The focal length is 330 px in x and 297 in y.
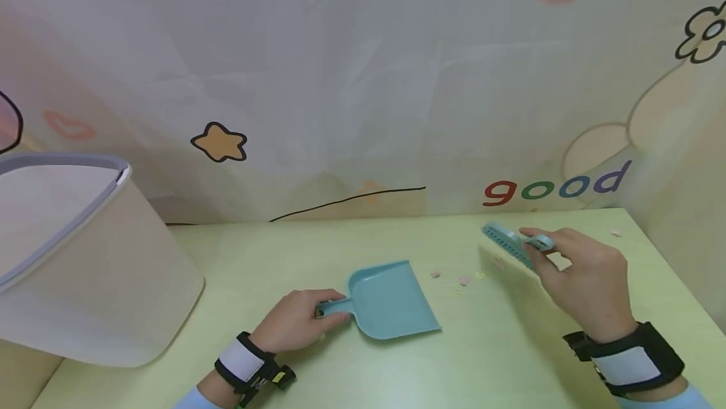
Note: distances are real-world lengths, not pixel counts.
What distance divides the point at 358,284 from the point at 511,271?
0.268 m

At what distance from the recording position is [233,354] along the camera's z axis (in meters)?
0.410

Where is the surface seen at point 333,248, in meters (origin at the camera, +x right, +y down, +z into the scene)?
(-0.057, 0.097, 0.644)

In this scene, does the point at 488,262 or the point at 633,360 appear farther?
the point at 488,262

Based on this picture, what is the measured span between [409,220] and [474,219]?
0.428ft

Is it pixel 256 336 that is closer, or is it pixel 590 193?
pixel 256 336

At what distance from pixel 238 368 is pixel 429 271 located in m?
0.340

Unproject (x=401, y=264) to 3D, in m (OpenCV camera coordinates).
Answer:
(0.072, 0.121, 0.596)

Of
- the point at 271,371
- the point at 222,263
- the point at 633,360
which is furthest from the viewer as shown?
the point at 222,263

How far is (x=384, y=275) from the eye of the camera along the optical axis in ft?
1.851

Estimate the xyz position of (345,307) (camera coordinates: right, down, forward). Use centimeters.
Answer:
(-2.9, 18.3, 52.0)

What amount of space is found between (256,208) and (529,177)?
1.747ft

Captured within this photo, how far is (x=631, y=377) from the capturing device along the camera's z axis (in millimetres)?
316

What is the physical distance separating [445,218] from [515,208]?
0.143m

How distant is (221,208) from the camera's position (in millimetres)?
668

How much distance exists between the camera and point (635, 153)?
1.864 ft

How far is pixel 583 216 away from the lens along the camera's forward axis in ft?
2.104

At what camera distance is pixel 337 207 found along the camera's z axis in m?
0.668

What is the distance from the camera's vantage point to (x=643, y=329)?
333 millimetres

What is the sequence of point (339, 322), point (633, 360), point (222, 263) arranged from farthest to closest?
point (222, 263)
point (339, 322)
point (633, 360)

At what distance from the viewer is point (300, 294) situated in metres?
0.484

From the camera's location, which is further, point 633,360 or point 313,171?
point 313,171

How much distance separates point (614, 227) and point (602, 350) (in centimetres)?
38.0
